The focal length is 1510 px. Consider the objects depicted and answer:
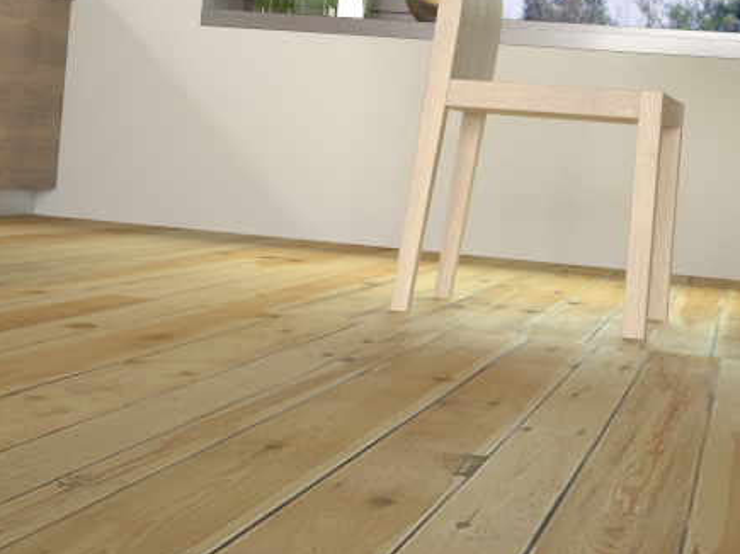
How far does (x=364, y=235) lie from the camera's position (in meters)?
4.61

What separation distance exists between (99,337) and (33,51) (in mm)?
2613

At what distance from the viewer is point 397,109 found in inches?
179

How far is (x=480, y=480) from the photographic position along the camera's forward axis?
142 cm

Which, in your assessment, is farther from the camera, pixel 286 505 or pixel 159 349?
pixel 159 349

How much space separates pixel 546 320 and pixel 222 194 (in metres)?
2.05

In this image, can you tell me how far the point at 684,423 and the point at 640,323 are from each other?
0.86m

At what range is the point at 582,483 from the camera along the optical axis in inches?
56.6

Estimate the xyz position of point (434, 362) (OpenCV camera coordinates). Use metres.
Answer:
(0.09, 0.12, 2.17)

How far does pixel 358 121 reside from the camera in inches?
181

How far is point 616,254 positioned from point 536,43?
668 millimetres

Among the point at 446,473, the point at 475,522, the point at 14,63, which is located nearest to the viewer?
the point at 475,522

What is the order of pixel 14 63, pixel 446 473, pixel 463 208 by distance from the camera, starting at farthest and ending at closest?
pixel 14 63 → pixel 463 208 → pixel 446 473

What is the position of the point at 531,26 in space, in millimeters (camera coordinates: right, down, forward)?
(525, -814, 4838)

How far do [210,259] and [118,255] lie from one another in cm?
23

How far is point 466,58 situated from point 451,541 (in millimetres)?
1776

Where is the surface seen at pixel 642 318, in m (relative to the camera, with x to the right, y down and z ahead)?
(0.48, 0.07, 2.66)

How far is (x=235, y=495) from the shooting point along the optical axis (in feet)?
4.24

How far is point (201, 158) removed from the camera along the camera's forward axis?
4.72m

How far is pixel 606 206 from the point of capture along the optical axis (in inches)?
174

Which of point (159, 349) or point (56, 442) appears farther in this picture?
point (159, 349)

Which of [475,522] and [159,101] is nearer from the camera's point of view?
[475,522]

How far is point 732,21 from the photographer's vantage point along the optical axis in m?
4.71
